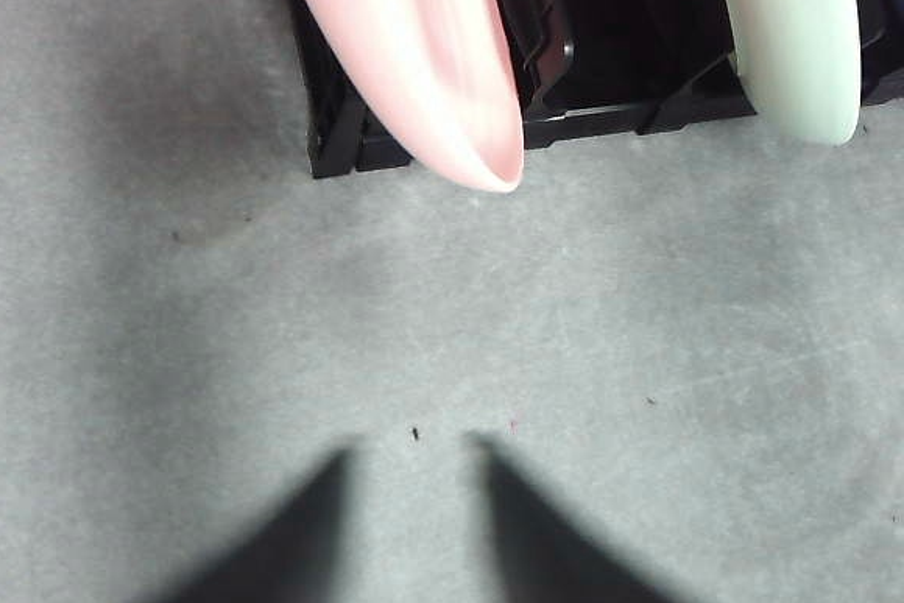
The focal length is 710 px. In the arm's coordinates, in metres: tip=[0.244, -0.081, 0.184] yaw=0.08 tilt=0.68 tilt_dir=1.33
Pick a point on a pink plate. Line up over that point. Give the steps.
Pink plate: at (406, 35)
Where the gripper would land: (318, 476)
Error right in the image ≈ 0.001 m
Error up in the image ≈ 0.094 m
Image right, in the arm's axes = (cos(yaw), sin(yaw)) = (cos(0.08), sin(0.08)) = (0.997, 0.080)
Image up, in the arm's axes = (-sin(yaw), cos(yaw)) = (-0.080, 0.997)
Move = error right * image right + error up * image up = 0.001 * (0.997, 0.080) + 0.094 * (-0.080, 0.997) = (-0.007, 0.094) m
New position = tip + move = (0.244, -0.081) + (-0.007, 0.094) = (0.237, 0.013) m
Length of the move = sqrt((-0.007)^2 + 0.094^2) = 0.094 m
Already lined up (within 0.02 m)? 0.094 >= 0.02, so no
